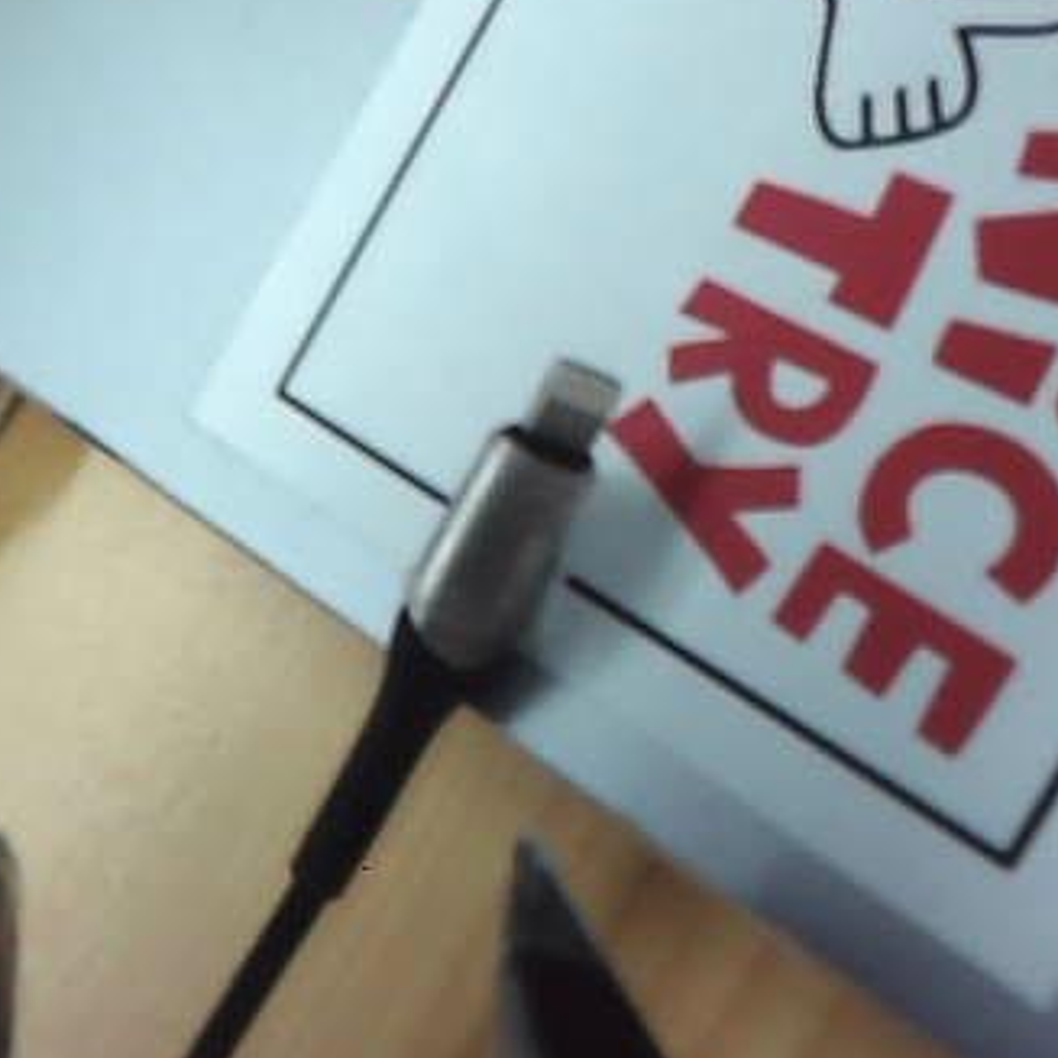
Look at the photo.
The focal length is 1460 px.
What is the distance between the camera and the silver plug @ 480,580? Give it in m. Approximately 0.118 m.
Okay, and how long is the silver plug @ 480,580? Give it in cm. I'd put the silver plug @ 480,580 at 2.7 cm.
